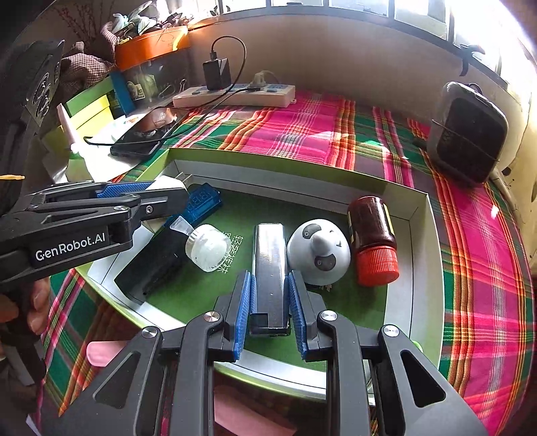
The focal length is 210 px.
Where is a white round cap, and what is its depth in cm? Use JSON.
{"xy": [206, 248], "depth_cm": 12.0}
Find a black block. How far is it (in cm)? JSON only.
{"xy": [151, 268], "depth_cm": 11.2}
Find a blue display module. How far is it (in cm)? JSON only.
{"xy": [203, 201], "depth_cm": 15.9}
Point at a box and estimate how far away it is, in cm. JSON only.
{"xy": [295, 165], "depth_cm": 15.4}
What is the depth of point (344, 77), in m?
0.338
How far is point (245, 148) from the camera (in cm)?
23.1
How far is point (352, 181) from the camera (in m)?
0.146
